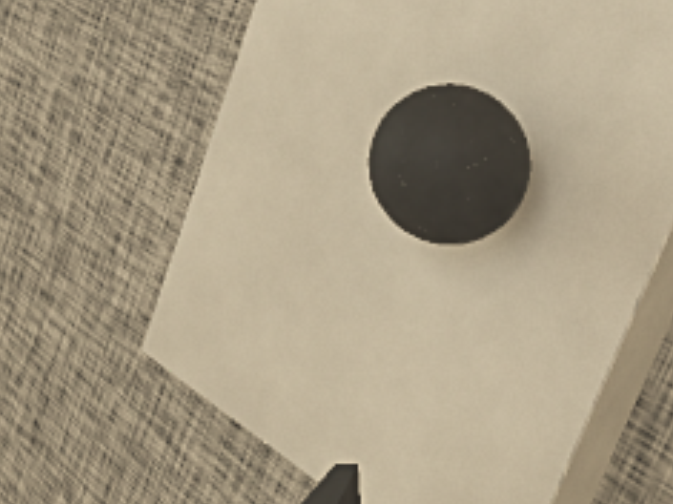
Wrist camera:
<question>Quick one: depth of point (224,476)? Reply in plain English.</question>
<answer>Maybe 37 cm.</answer>
<question>closer to camera: the ball at (451,164) or point (290,282)? Reply in plain English.</question>
<answer>Closer: the ball at (451,164)</answer>
<question>Let me check the distance from the ball at (451,164) to point (634,419). Reply in plain English.</question>
<answer>11 cm</answer>
<question>how far away is the box at (602,236) from the camera in this shot
Reply in plain English.</question>
<answer>Close to 21 cm.</answer>
<question>Is point (184,184) farther from the camera than point (7,153)? Write 1 for yes and 0 for no.</question>
<answer>0</answer>
<question>Depth-wise, point (402,359) or point (104,233): which comes first? Reply in plain English.</question>
<answer>That's point (402,359).</answer>
<question>I want to know how far point (634,419) is from the camera. Reply in plain English.</question>
<answer>25 cm from the camera.</answer>
